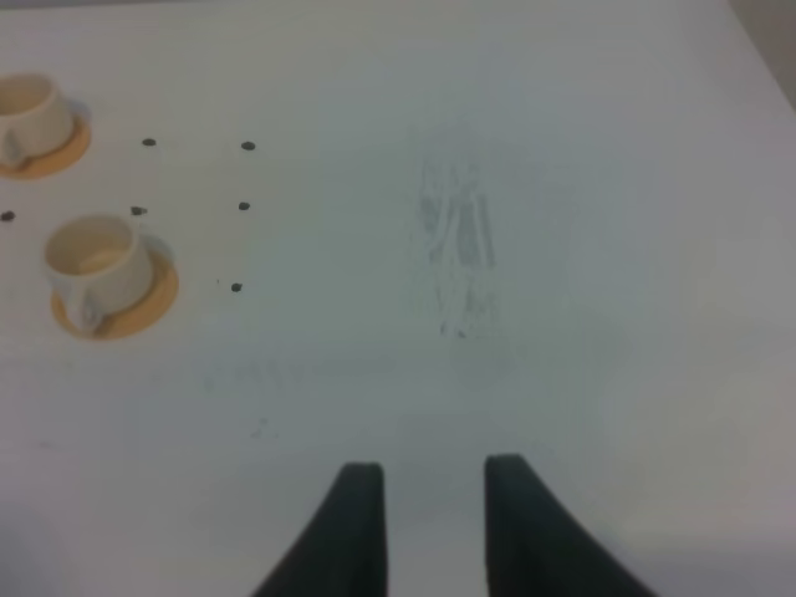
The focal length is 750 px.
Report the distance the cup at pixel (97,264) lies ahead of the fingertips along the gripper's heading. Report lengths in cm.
33.5 centimetres
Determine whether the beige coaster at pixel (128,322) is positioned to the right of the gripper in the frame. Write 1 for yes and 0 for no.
0
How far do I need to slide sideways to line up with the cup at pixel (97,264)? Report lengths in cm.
left by 18.5 centimetres
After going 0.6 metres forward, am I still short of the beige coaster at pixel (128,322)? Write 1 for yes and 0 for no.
0
